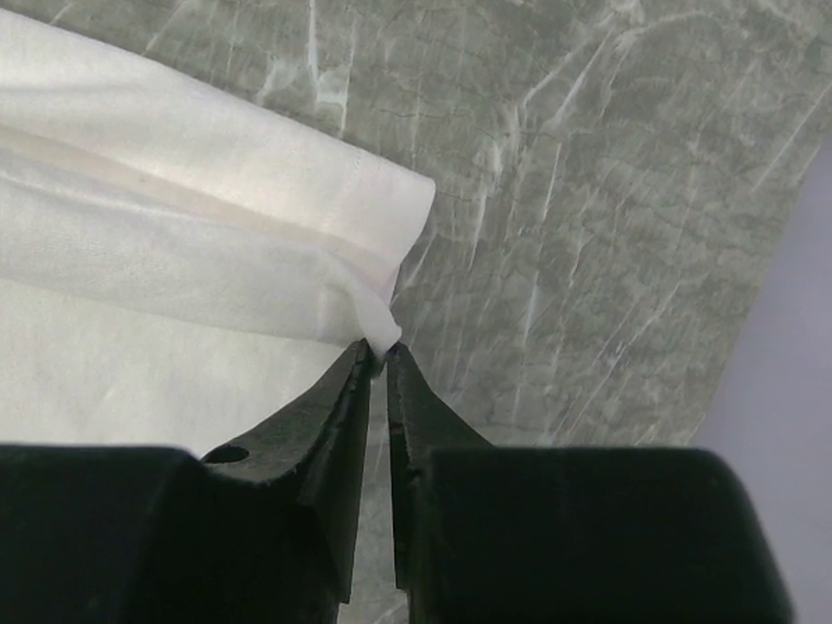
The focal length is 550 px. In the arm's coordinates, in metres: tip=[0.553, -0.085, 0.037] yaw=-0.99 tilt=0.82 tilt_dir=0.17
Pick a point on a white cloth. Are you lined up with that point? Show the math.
White cloth: pixel (165, 251)
Spot straight below the gripper: (359, 343)
Error right in the picture: about -0.052 m
Error up in the picture: about 0.029 m
Picture right, in the arm's axes = (cos(yaw), sin(yaw)) = (cos(-0.99), sin(-0.99)) = (0.549, -0.836)
Picture up, in the arm's axes = (-sin(yaw), cos(yaw)) = (0.836, 0.549)
Move = error right * picture right + error up * picture up = -0.052 * (0.549, -0.836) + 0.029 * (0.836, 0.549) = (-0.004, 0.059) m
Target = tip + move = (0.553, -0.085) + (-0.004, 0.059) = (0.549, -0.026) m
Distance to move = sqrt((-0.004)^2 + 0.059^2) = 0.059 m
Lined up (within 0.02 m)? 0.059 >= 0.02, so no
